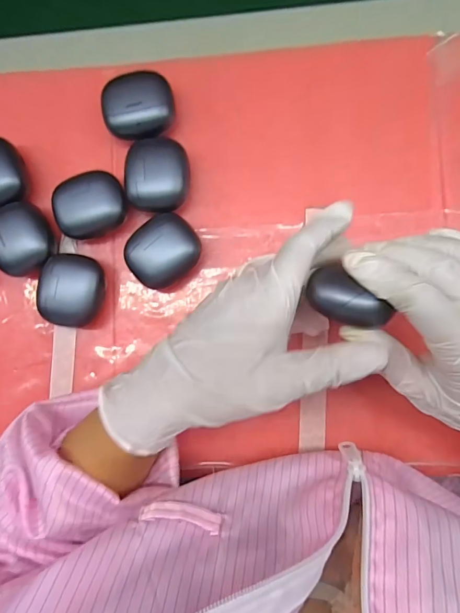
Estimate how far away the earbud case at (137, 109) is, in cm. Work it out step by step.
Opposite edges: (100, 105), (174, 105)
True size: about 5.9 cm
Size in the image = 174 - 100 = 74 px
Focal length: about 400 px
Depth = focal length * true size / size in the image = 400 * 5.9 / 74 = 31.9 cm
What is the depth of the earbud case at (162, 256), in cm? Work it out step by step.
Opposite edges: (133, 274), (190, 226)
True size: about 5.8 cm
Size in the image = sqrt((190 - 133)^2 + (274 - 226)^2) = 75 px
Depth = focal length * true size / size in the image = 400 * 5.8 / 75 = 30.9 cm
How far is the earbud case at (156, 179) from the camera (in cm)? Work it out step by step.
Opposite edges: (157, 137), (157, 212)
True size: about 5.9 cm
Size in the image = 212 - 137 = 75 px
Depth = focal length * true size / size in the image = 400 * 5.9 / 75 = 31.5 cm
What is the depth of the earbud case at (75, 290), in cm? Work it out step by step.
Opposite edges: (70, 253), (70, 327)
True size: about 5.9 cm
Size in the image = 327 - 253 = 74 px
Depth = focal length * true size / size in the image = 400 * 5.9 / 74 = 31.9 cm
